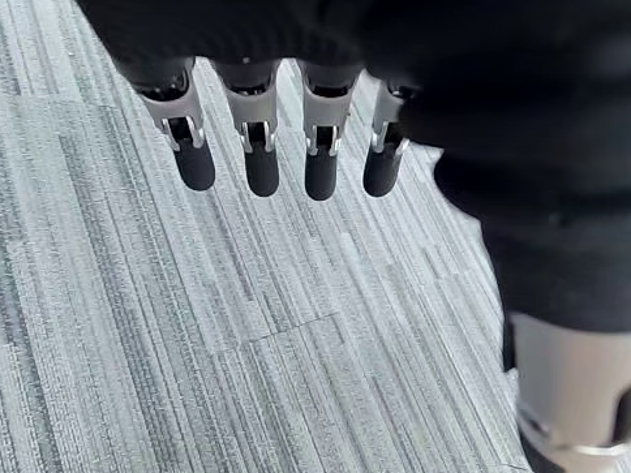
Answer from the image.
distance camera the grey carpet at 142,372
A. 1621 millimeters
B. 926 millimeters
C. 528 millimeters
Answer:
C
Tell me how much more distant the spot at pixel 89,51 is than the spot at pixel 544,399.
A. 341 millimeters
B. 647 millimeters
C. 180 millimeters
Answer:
B
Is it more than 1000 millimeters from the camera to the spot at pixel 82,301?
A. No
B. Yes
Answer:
A
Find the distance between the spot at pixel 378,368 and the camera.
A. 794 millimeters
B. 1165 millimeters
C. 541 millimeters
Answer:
A
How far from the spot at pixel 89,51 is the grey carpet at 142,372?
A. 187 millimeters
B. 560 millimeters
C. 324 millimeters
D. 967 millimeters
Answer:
B
